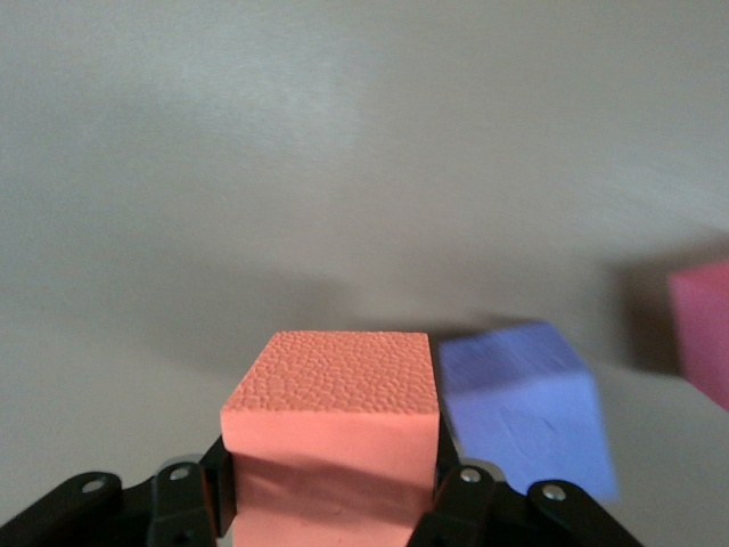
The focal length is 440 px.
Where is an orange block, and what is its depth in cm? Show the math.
Location: (330, 421)
Edges: (223, 439), (436, 439)
Size in the image = 436 − 223 = 213 px
Physical size ≈ 5.8 cm
Distance = focal length × physical size ÷ size in the image = 440 × 5.8 ÷ 213 = 12.0 cm
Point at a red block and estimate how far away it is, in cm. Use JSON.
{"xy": [699, 290], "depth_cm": 20.2}
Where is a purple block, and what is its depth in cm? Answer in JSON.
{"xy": [517, 388], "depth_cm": 18.1}
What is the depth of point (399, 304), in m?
0.24
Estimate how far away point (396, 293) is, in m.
0.24
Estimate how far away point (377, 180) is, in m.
0.23
